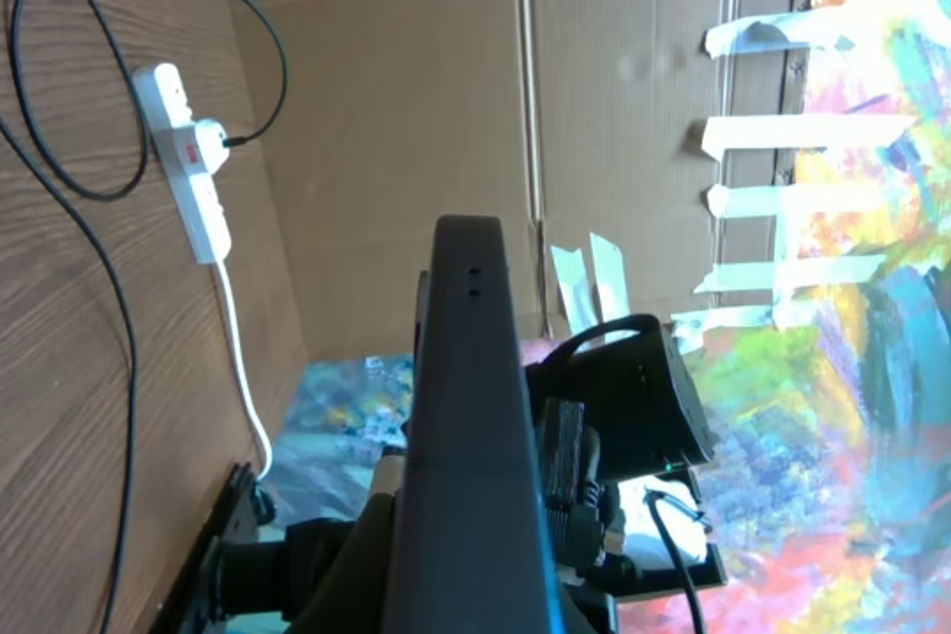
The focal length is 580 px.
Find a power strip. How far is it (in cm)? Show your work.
Pixel: (189, 140)
Edge pixels: (162, 64), (229, 246)
Size in the image = √((229 − 162)² + (246 − 64)²) = 194 px
True size ≈ 19.9 cm
Depth = focal length × true size ÷ size in the image = 580 × 19.9 ÷ 194 = 59.5 cm
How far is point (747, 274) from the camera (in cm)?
102.7
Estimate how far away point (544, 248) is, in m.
1.00
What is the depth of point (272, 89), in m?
0.90
